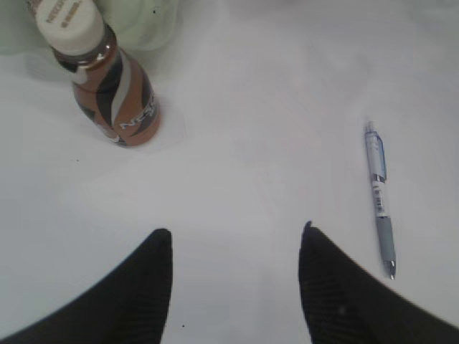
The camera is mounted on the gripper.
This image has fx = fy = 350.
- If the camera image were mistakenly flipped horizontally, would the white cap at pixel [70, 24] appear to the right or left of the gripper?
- right
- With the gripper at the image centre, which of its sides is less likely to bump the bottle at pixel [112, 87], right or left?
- right
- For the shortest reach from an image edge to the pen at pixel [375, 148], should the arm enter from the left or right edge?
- right
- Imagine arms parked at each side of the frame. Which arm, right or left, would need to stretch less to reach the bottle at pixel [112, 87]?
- left
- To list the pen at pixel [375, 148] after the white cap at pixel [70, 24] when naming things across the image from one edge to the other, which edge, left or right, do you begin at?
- left
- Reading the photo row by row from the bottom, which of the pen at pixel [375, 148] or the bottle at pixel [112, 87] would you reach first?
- the pen
